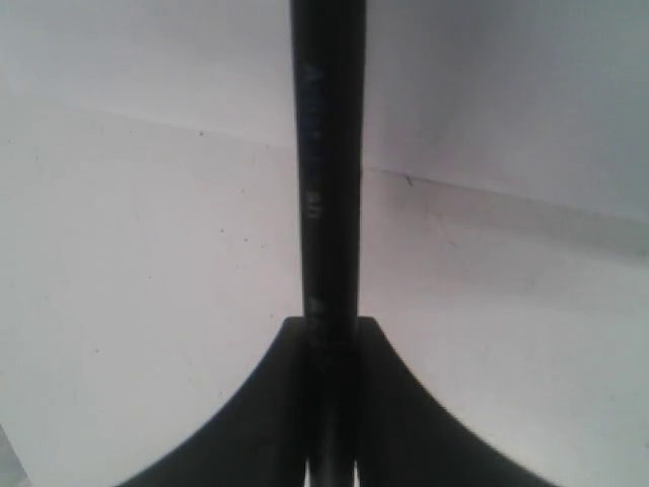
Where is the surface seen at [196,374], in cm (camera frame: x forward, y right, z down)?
(19.9, -5.1, 6.1)

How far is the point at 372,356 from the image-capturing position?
9.4 cm

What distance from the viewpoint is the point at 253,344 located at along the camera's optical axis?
0.17 meters

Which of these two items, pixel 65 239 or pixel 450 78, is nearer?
pixel 450 78

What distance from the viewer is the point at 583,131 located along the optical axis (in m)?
0.10

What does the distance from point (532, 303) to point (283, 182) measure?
69mm

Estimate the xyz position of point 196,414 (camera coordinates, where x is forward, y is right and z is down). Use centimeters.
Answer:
(21.4, -5.4, 8.2)

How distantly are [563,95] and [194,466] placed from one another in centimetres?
8.7

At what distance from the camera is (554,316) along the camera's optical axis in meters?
0.12

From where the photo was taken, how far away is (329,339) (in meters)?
0.10

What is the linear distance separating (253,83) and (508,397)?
4.09 inches

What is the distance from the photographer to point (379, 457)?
0.07 meters

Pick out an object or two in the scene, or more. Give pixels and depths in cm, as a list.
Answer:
- black handle [327,204]: 8.2 cm

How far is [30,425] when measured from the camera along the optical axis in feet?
1.05

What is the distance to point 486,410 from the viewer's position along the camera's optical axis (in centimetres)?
13.7

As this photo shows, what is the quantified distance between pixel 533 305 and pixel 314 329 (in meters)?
0.05

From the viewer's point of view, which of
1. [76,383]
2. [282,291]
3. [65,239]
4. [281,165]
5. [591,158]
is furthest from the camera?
[76,383]

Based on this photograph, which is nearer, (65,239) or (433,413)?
(433,413)
